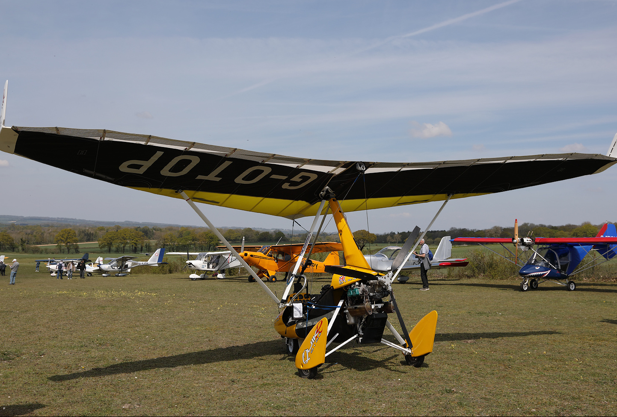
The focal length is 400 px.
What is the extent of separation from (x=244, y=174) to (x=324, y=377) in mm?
3257

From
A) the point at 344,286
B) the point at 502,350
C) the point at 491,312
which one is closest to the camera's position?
the point at 344,286

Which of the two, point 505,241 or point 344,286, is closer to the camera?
point 344,286

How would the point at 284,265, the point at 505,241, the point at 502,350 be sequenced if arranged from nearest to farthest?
the point at 502,350 → the point at 505,241 → the point at 284,265

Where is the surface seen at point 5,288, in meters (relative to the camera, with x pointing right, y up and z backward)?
(-15.59, -4.11, -20.41)

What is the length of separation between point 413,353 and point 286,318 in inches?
86.1

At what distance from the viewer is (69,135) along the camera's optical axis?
13.7ft

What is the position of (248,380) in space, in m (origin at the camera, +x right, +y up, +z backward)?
(-0.87, -2.48, -5.70)

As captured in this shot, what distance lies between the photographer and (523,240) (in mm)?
17395

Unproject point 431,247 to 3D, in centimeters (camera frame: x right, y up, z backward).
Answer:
(1106, -349, -3561)

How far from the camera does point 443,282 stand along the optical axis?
21.9 metres

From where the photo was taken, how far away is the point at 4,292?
17.8 metres

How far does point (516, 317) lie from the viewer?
10690 mm

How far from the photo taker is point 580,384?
5.18 meters

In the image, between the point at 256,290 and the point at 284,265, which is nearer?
the point at 256,290

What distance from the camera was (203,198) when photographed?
263 inches

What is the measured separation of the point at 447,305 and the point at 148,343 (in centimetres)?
928

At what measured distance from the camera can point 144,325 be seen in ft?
33.4

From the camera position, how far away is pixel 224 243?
20.3ft

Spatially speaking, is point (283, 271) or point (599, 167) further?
point (283, 271)

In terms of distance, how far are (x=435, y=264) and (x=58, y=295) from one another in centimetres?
1958

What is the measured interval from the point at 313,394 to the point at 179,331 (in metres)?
5.41

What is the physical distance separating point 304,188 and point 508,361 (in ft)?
14.4
